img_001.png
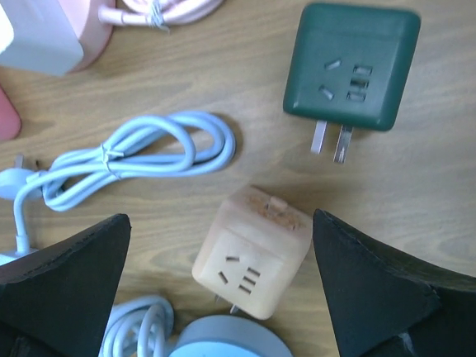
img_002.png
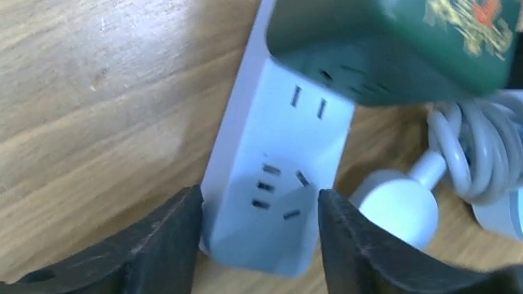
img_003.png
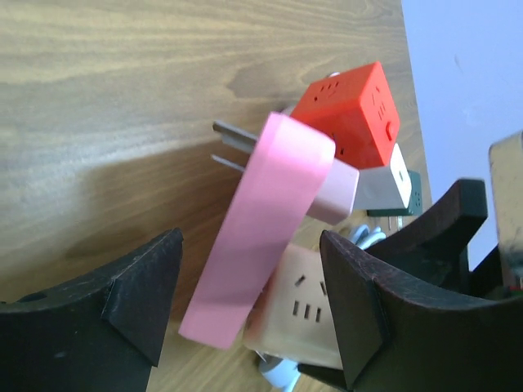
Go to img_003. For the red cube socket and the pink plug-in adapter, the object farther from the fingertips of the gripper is the red cube socket.
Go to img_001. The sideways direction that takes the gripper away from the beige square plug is left.
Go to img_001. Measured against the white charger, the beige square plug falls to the right in the image.
